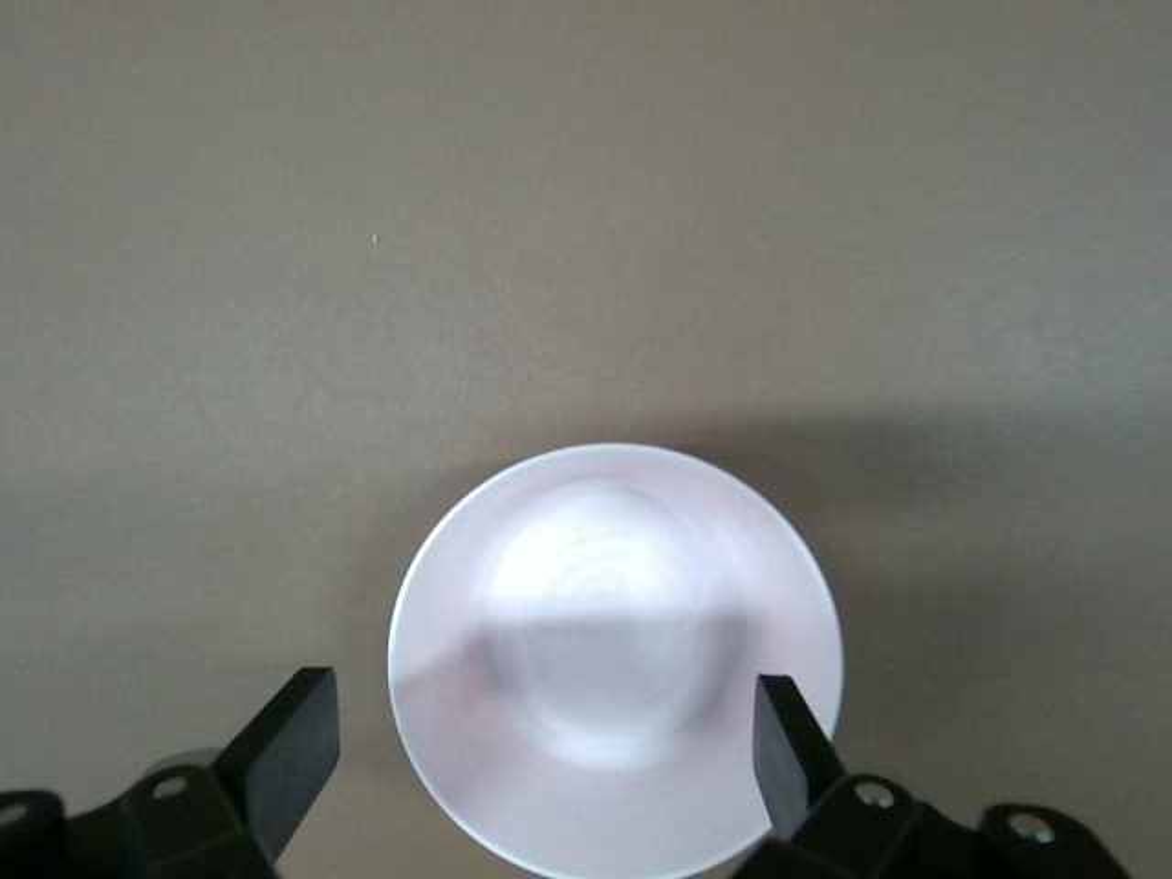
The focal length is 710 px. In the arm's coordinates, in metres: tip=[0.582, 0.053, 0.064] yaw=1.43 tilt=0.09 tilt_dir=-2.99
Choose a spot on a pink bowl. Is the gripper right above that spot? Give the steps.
Pink bowl: pixel (614, 649)
Where the gripper would land: (566, 639)
Error right in the image ≈ 0.016 m
Error up in the image ≈ -0.004 m
Image right, in the arm's axes = (cos(yaw), sin(yaw)) = (cos(1.43), sin(1.43)) = (0.140, 0.990)
Image up, in the arm's axes = (-sin(yaw), cos(yaw)) = (-0.990, 0.140)
Move = error right × image right + error up × image up = 0.016 × (0.140, 0.990) + (-0.004) × (-0.990, 0.140) = (0.006, 0.015) m
New position = tip + move = (0.582, 0.053) + (0.006, 0.015) = (0.588, 0.068) m
Length of the move = √(0.006² + 0.015²) = 0.016 m
Lined up (within 0.02 m)? 0.016 < 0.02, so yes
